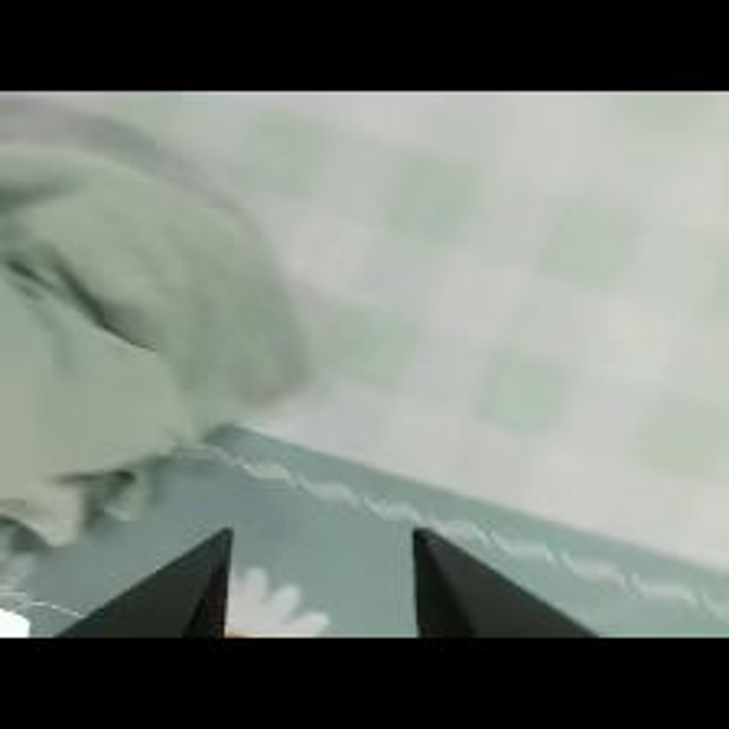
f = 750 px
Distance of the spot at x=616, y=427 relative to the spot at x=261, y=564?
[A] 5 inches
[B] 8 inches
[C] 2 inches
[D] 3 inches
B
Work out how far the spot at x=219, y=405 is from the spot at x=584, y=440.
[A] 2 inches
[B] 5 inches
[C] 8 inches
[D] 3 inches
C
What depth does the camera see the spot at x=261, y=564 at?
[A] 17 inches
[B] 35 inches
A
